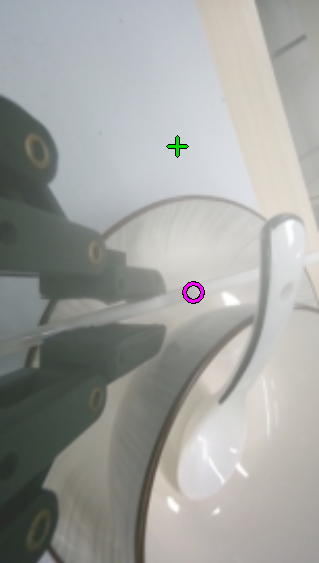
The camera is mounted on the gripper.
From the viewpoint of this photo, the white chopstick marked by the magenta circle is 10.2 cm away.
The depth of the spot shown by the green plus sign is 16.4 cm.
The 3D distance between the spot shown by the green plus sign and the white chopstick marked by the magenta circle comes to 10.2 cm.
